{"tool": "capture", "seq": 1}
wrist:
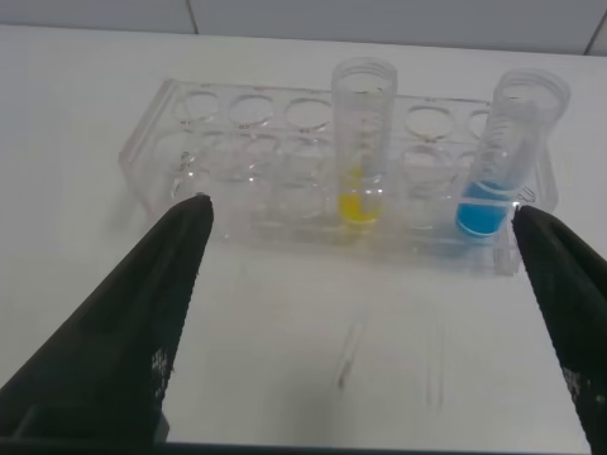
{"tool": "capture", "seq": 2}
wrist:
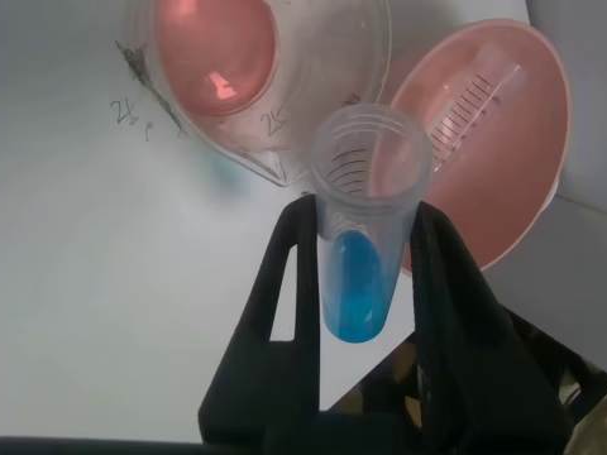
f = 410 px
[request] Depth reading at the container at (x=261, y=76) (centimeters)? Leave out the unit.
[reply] 22.9
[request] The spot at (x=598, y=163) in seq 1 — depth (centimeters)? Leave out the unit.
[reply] 30.2
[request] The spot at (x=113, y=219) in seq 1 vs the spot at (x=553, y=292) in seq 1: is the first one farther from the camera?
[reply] yep
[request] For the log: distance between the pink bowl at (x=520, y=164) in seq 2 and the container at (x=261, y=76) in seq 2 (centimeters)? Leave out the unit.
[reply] 18.1
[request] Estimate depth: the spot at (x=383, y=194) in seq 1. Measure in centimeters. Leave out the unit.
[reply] 24.1
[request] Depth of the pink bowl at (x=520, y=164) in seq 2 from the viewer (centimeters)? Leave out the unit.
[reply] 27.1
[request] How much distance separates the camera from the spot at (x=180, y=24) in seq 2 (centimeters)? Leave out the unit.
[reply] 20.5
